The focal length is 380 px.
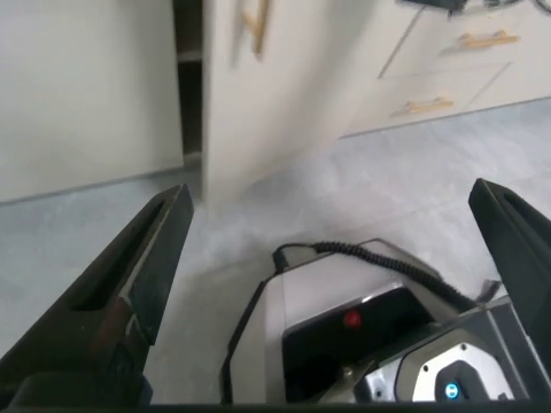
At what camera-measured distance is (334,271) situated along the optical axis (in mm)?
692

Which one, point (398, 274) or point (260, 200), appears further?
point (260, 200)

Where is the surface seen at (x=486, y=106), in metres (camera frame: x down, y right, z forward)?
(-0.315, 0.661, 1.117)

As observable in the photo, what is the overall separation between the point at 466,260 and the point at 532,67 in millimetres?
580

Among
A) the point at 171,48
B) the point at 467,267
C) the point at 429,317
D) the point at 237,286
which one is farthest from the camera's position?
the point at 467,267

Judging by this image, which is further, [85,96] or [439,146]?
[439,146]

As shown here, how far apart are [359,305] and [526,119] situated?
1145 mm

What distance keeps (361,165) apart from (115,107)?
0.694m

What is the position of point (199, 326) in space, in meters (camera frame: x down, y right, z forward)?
(0.273, -0.171, 0.861)

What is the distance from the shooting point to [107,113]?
0.623 metres

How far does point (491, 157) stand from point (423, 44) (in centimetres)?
68.8

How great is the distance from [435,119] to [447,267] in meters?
0.498

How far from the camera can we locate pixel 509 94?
3.583ft

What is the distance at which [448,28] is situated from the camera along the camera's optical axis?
2.339 feet

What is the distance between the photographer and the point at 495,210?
12.3cm

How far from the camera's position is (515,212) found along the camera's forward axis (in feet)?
0.385

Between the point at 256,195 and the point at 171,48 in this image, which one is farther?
the point at 256,195

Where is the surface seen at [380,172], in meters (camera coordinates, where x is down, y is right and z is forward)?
(-0.102, 0.317, 1.099)

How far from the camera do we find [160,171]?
0.921 meters

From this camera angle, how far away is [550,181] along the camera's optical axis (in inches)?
49.76

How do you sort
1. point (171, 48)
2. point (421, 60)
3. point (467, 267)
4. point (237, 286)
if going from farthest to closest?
1. point (467, 267)
2. point (237, 286)
3. point (421, 60)
4. point (171, 48)

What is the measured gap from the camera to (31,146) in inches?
24.95

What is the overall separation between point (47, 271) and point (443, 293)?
0.817 meters
